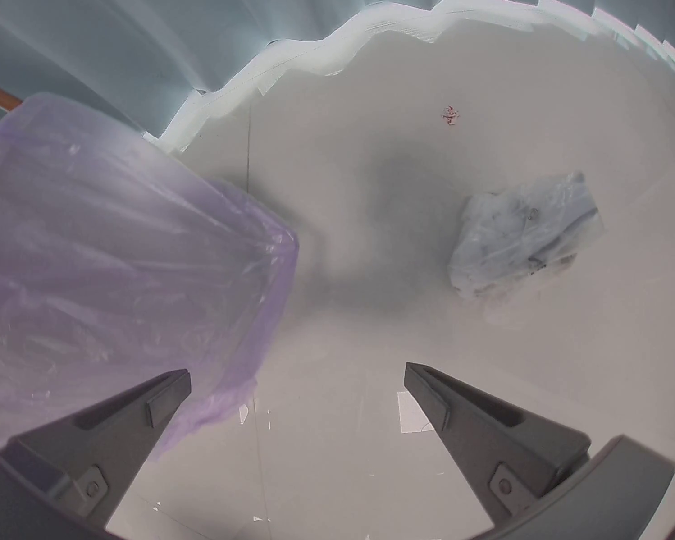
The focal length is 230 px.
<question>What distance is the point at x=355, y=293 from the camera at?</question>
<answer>Close to 218 mm.</answer>
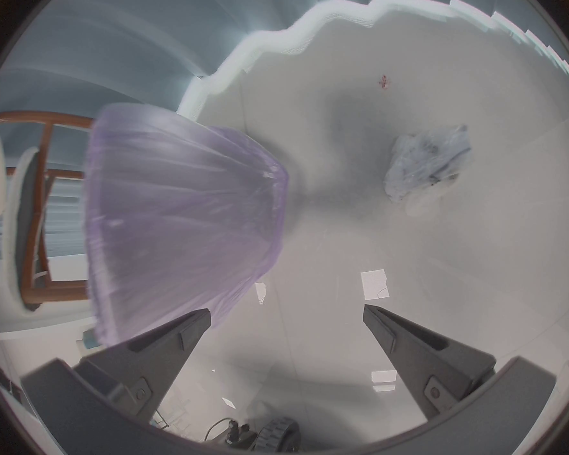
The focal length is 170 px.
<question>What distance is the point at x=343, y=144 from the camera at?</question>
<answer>Close to 231 mm.</answer>
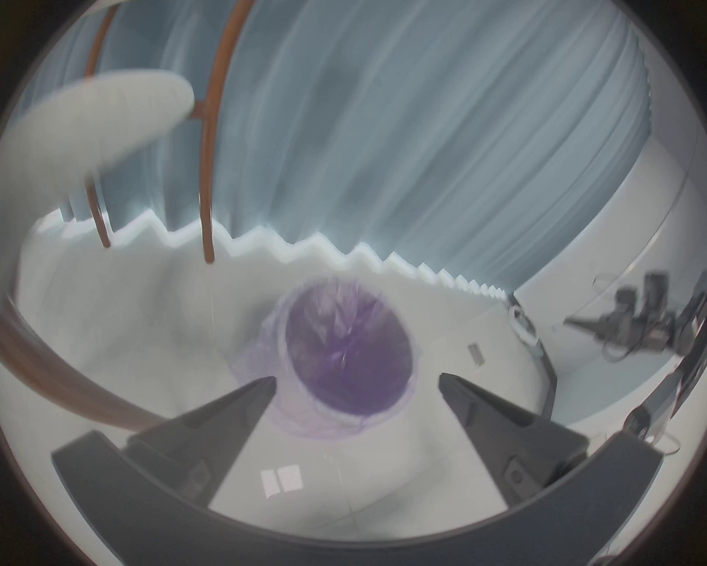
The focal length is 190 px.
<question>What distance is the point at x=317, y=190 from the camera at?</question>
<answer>Close to 485 mm.</answer>
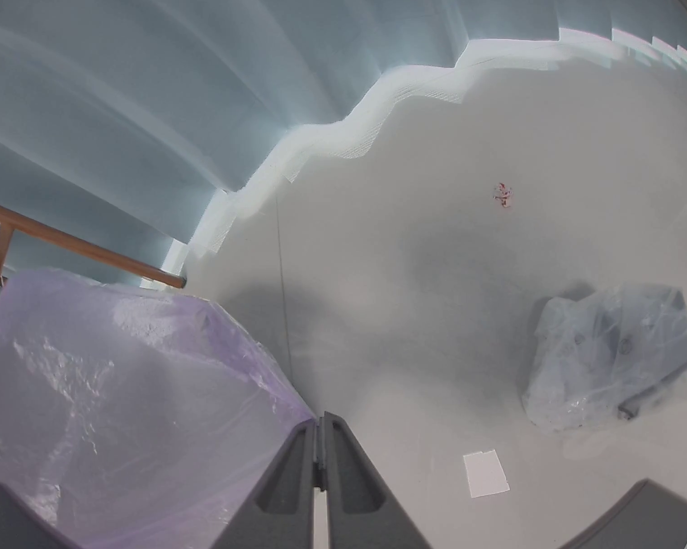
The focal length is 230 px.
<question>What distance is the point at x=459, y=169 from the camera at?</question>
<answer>Close to 246 mm.</answer>
